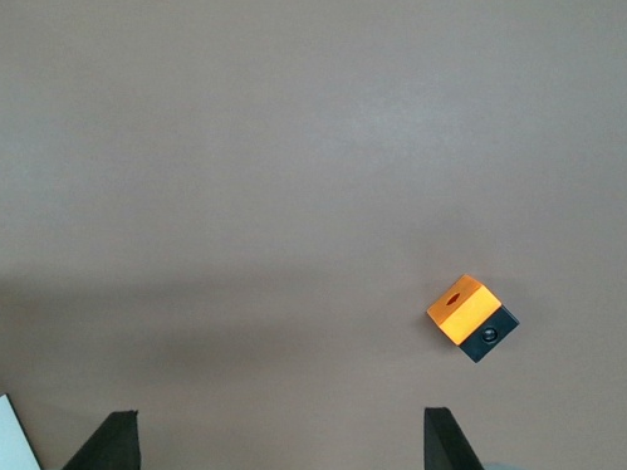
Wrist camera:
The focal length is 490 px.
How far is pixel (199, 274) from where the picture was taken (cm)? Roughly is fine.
~64 cm
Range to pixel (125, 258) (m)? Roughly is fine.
~0.64 m
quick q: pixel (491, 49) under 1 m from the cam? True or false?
true
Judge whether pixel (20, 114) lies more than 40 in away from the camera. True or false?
false
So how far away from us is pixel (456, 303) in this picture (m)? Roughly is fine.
~0.58 m
